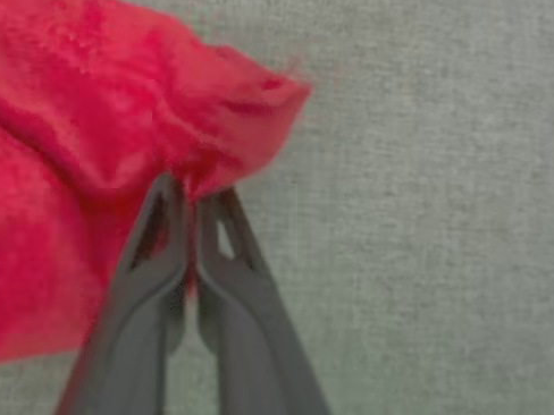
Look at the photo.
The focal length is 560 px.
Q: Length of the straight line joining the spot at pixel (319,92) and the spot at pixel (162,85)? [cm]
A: About 3.9 centimeters apart.
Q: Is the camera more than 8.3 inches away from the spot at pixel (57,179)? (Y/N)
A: N.
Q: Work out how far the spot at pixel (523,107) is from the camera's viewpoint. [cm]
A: Maybe 15.6 centimeters.
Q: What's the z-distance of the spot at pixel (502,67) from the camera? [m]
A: 0.154 meters, roughly.
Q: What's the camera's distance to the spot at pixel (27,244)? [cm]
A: About 10.8 centimeters.
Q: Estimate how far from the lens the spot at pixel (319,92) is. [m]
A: I'd estimate 0.135 meters.
